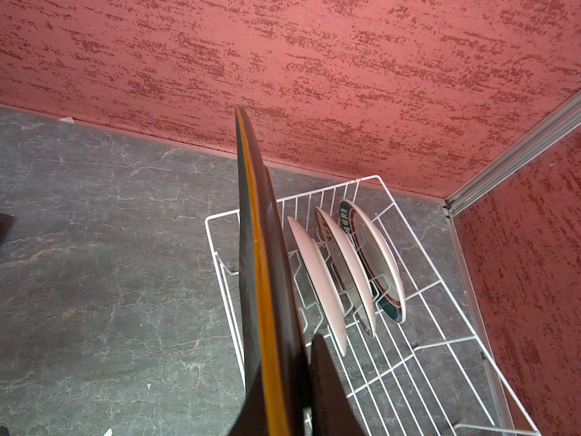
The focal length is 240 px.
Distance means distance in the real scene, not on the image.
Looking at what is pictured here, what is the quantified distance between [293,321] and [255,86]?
46.0 cm

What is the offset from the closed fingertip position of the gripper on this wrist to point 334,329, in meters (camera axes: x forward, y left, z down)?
(0.192, -0.053, 0.073)

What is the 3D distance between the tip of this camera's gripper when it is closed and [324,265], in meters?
0.23

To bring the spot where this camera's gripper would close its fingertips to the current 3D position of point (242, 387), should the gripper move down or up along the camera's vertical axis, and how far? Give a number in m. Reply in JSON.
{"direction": "down", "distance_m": 0.189}

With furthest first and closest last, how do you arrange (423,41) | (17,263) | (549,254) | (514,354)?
1. (514,354)
2. (549,254)
3. (17,263)
4. (423,41)

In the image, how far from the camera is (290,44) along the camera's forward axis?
384 mm

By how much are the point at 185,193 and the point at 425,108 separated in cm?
49.6

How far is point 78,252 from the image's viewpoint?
41.5cm

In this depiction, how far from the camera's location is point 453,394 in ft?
1.39

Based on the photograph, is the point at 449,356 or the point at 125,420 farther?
the point at 449,356

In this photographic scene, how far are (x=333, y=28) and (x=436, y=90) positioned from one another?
211mm

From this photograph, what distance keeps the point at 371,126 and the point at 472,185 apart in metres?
0.32

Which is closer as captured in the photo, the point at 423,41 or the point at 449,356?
the point at 423,41

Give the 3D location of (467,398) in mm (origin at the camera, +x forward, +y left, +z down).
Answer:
(426, -305, 289)

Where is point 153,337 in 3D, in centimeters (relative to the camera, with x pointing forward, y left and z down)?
(38.0, 21.1, 17.1)

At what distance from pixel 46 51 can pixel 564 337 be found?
1010 mm

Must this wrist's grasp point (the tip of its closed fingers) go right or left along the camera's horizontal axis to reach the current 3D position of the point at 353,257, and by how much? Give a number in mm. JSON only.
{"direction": "right", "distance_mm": 82}

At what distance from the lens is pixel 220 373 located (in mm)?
375

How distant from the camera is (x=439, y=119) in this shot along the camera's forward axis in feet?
1.55

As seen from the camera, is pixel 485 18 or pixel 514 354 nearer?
pixel 485 18

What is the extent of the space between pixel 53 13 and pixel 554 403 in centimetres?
100.7

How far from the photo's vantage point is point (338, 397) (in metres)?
0.06

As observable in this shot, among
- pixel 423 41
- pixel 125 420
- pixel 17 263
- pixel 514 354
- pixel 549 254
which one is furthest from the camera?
pixel 514 354

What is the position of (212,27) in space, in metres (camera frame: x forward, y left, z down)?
(0.373, 0.121, -0.277)

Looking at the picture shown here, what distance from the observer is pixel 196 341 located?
1.275 ft

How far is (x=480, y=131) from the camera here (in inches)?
19.35

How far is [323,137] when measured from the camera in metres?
0.53
